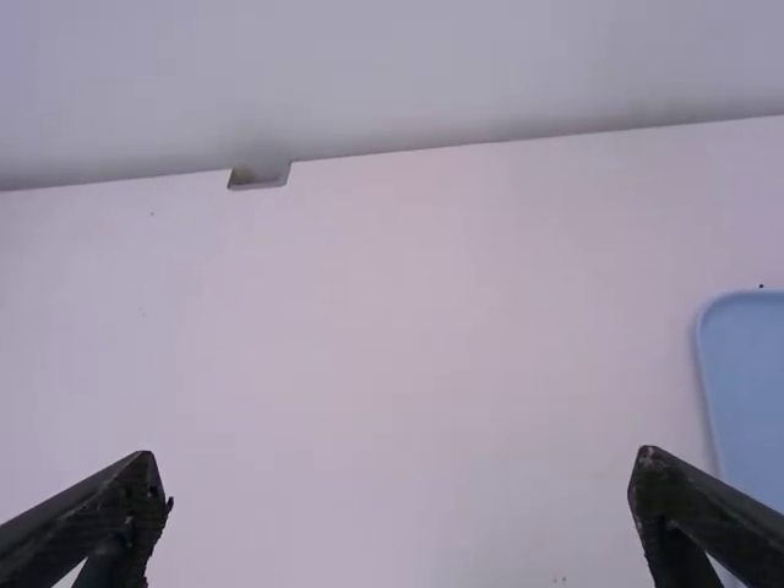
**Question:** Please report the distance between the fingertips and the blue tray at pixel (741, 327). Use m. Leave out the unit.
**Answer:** 0.318

